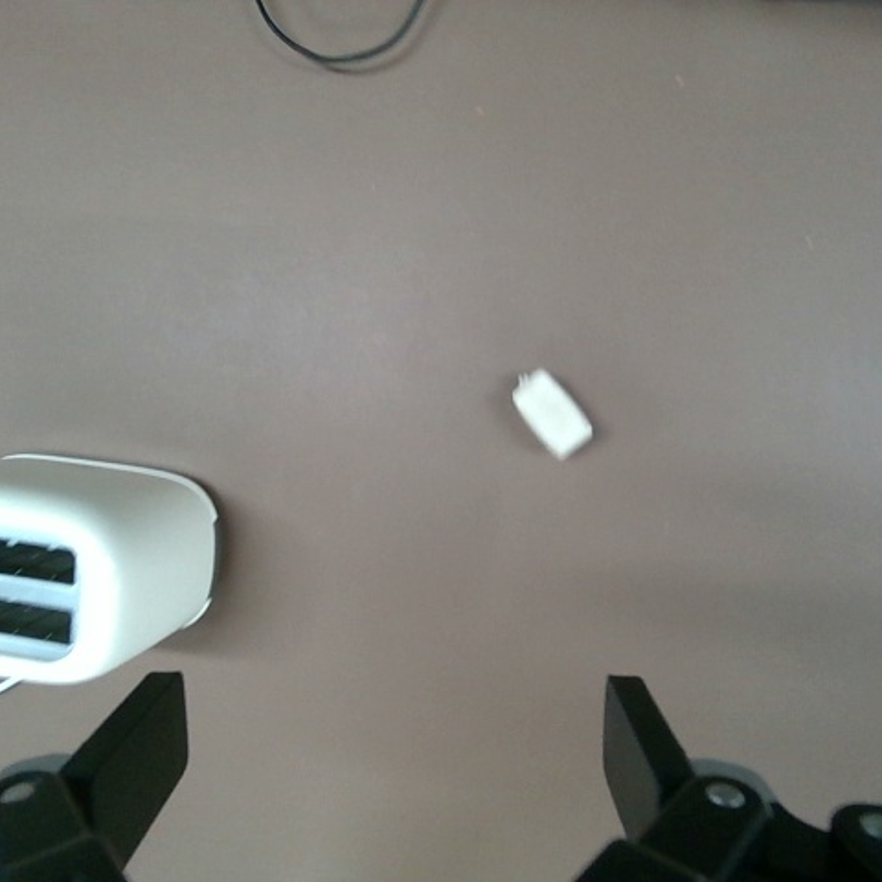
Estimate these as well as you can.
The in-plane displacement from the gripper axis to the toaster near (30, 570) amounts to 27.9 centimeters to the left and 5.3 centimeters down.
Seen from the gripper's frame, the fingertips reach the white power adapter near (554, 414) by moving 9.9 centimeters to the right, 5.5 centimeters up and 39.7 centimeters forward.
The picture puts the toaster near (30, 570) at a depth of 49.8 centimeters.
